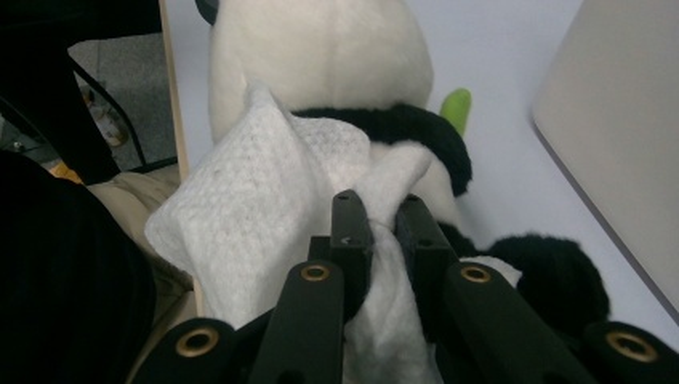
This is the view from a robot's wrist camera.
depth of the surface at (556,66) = 9.6 in
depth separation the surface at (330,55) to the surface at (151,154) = 39.5 in
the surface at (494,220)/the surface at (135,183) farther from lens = the surface at (135,183)
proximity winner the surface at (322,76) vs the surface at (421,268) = the surface at (421,268)
